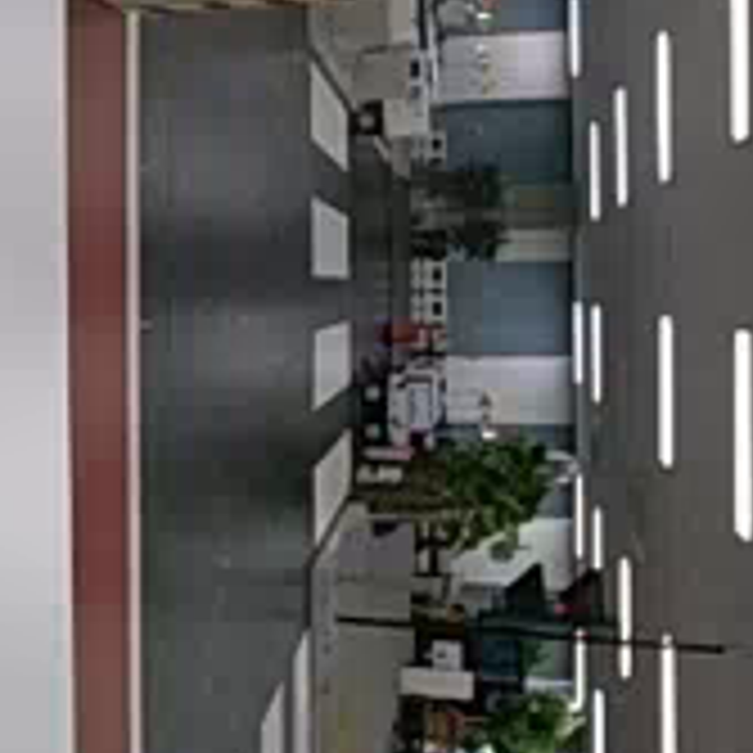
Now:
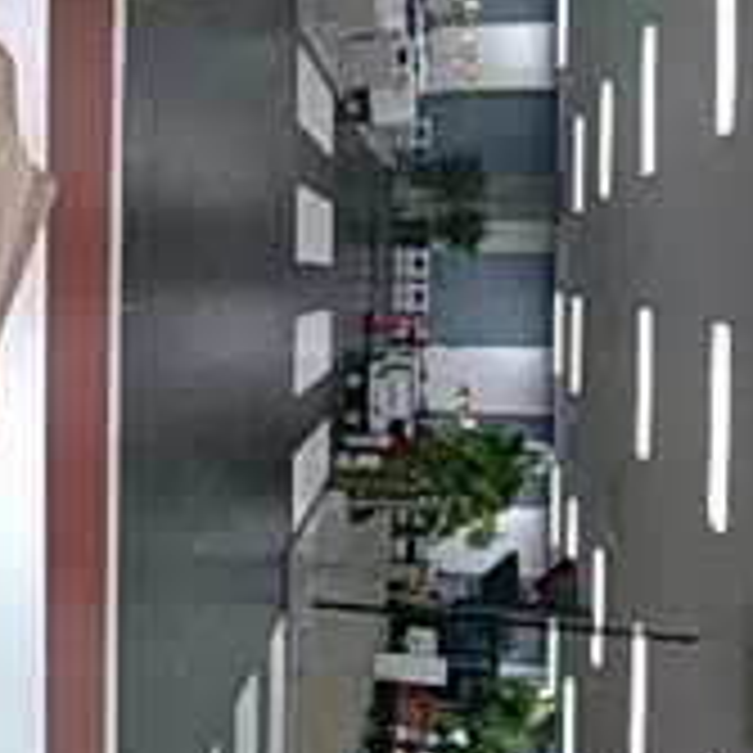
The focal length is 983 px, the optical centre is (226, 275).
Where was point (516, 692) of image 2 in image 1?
[544, 705]
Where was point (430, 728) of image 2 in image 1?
[457, 743]
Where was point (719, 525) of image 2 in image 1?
[746, 533]
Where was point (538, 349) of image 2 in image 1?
[558, 358]
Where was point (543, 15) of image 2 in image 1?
[555, 25]
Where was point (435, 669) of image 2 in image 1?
[461, 683]
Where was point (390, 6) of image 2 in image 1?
[401, 19]
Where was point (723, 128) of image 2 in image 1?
[740, 134]
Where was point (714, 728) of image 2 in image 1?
[746, 739]
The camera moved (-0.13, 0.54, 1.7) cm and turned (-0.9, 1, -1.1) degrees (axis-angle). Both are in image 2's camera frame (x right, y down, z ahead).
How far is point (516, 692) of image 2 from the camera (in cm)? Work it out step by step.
In image 1: (544, 705)
Lens distortion: small
Without the rotation = (544, 705) rotated by (0.9, -1, 1.1) degrees = (515, 690)
Parallax in y = 690 - 692 = -2 px, too small to triangulate
Depth by eye ≈ 1029.5 cm
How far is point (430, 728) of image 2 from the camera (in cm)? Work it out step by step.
In image 1: (457, 743)
Lens distortion: small
Without the rotation = (457, 743) rotated by (0.9, -1, 1.1) degrees = (429, 727)
Parallax in x = 429 - 430 = -1 px, too small to triangulate
Depth by eye ≈ 1044.8 cm
